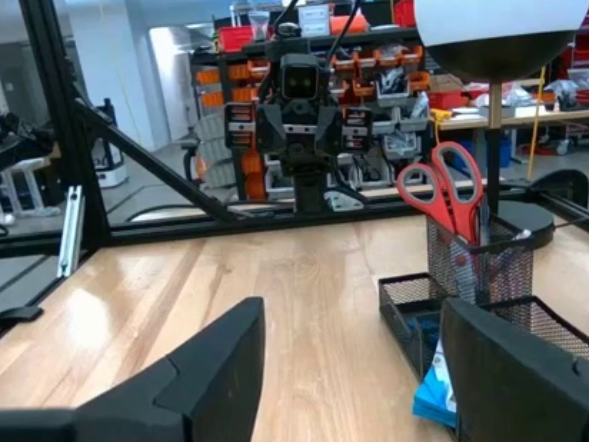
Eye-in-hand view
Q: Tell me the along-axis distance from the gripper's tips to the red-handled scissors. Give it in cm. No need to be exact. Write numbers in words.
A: thirty-one centimetres
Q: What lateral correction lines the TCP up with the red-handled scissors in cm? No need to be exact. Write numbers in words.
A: right by thirteen centimetres
